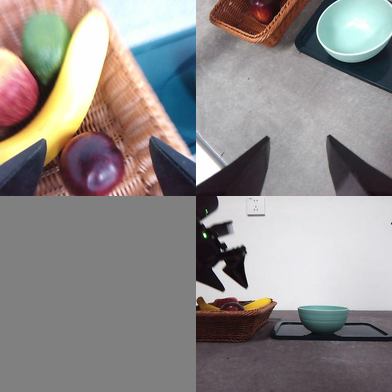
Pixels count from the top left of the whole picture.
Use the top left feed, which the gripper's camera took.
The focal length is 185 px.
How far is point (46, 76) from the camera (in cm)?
20.2
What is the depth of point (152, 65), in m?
0.27
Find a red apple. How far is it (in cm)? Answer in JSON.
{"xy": [0, 86], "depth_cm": 16.3}
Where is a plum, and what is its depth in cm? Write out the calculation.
Location: (92, 163)
Opposite edges: (59, 163), (123, 163)
Size in pixels = 123 - 59 = 64 px
Actual size ~ 5.7 cm
Distance = focal length * actual size / size in pixels = 185 * 5.7 / 64 = 16.5 cm
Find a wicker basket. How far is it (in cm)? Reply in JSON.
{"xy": [128, 106], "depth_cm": 20.5}
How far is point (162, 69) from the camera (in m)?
0.27
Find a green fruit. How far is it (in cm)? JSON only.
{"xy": [44, 41], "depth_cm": 19.9}
